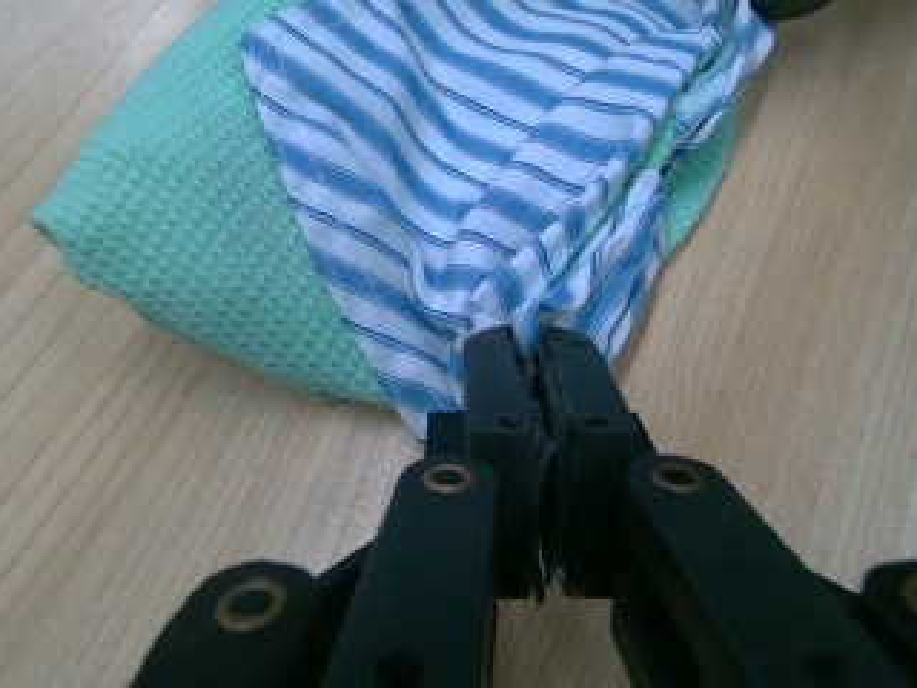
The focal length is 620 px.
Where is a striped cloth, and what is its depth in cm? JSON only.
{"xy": [468, 116], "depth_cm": 13.3}
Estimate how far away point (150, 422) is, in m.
0.125
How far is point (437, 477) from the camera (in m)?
0.074
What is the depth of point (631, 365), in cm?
11.9
